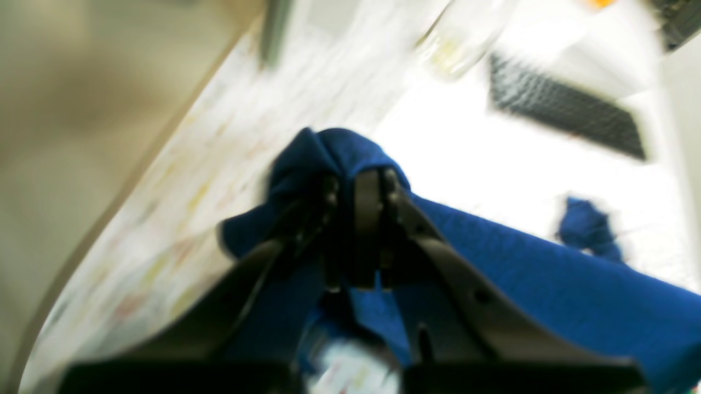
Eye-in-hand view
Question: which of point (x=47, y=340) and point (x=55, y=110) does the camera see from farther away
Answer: point (x=55, y=110)

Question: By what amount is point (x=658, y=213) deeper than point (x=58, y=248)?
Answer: 325 millimeters

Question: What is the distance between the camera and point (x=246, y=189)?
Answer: 315 millimeters

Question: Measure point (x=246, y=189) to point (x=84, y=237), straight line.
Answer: 139 millimeters

